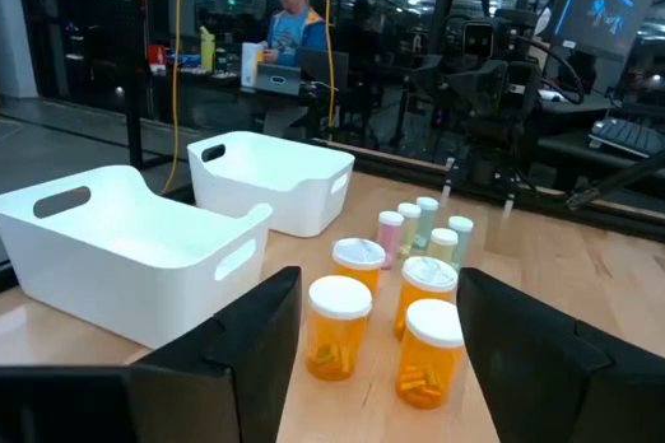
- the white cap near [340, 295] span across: 4.5 cm
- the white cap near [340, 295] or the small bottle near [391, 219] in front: the white cap
